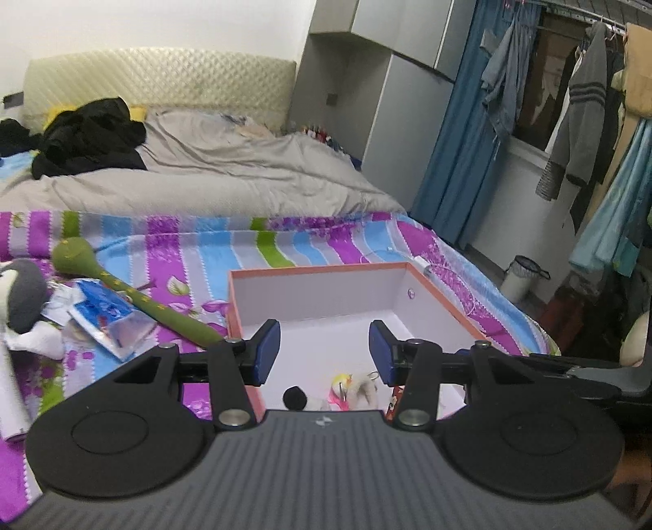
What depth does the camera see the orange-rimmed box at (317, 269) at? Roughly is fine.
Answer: About 48 centimeters.
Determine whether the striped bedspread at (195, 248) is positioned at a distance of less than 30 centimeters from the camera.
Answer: Nope.
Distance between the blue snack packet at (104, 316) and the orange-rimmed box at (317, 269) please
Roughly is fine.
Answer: About 34 centimeters.
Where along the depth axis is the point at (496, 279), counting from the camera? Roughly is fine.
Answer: About 204 centimeters.
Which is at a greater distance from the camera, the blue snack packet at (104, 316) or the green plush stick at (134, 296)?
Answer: The green plush stick.
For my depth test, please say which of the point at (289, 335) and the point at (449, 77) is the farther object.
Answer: The point at (449, 77).
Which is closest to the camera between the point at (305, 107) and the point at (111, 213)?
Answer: The point at (111, 213).
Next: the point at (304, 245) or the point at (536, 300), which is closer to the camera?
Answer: The point at (304, 245).
